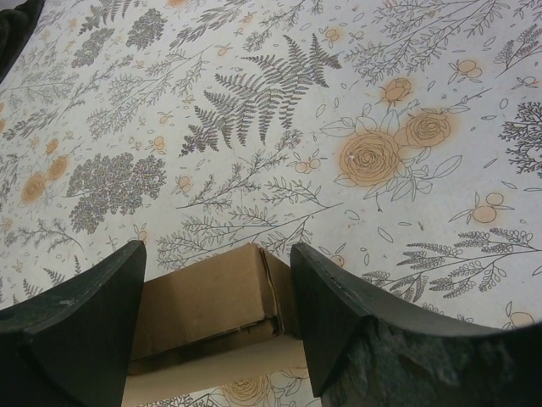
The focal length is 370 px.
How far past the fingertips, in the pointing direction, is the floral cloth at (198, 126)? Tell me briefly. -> The floral cloth at (198, 126): 195 millimetres.
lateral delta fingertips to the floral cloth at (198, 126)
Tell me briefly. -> It comes to 21 millimetres to the left.
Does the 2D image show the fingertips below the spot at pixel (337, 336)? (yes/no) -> No.
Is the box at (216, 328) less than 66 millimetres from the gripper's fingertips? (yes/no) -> Yes.
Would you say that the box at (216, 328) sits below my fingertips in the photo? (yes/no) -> Yes.
